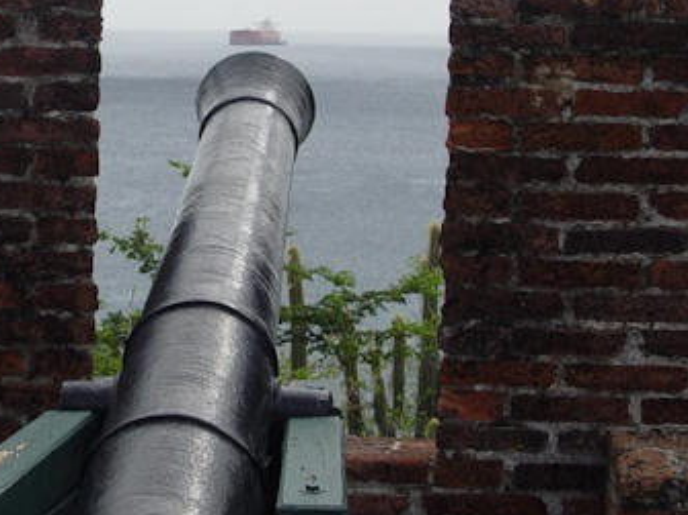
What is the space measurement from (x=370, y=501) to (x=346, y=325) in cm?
705

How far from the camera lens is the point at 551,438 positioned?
3222mm

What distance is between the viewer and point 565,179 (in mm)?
3111

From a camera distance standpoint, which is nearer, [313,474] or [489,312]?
[313,474]

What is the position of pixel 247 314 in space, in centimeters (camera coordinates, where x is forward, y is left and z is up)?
(248, 16, -10)

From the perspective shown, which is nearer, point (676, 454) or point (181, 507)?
point (181, 507)

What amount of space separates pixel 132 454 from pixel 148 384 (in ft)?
0.58

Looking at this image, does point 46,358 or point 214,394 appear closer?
point 214,394

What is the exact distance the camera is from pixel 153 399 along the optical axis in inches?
86.7

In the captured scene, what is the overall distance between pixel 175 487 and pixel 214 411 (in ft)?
0.71

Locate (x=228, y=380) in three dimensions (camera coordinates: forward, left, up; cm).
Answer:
(230, 18, -19)

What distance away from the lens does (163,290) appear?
99.9 inches

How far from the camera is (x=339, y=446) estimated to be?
7.93 ft

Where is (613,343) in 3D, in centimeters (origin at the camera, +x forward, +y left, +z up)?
(317, -55, -18)

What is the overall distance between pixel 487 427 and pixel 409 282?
23.0 ft

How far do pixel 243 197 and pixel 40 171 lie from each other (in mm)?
519

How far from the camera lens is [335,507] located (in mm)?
2138

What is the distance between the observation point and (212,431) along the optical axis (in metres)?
2.16

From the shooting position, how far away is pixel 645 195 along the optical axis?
311 cm

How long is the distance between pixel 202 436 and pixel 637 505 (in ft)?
3.93

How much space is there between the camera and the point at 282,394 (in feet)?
8.47
